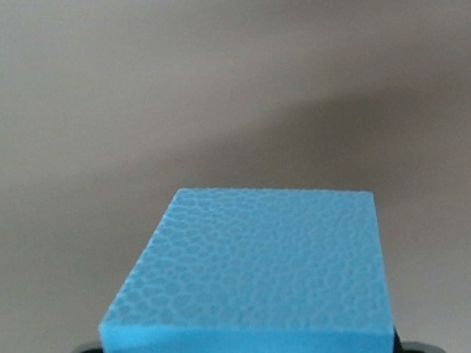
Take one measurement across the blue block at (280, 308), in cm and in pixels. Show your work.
True size ≈ 6.1 cm
Edge pixels: (109, 308), (389, 308)
Apparent size = 389 - 109 = 280 px
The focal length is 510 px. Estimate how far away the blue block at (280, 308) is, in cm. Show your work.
Distance from the camera = focal length · true size / apparent size = 510 · 6.1 / 280 = 11.1 cm
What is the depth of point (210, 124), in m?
0.287
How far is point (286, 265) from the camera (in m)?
0.126
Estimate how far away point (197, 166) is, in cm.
29.8
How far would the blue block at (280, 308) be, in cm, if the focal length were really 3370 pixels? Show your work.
Distance from the camera = focal length · true size / apparent size = 3370 · 6.1 / 280 = 73.4 cm
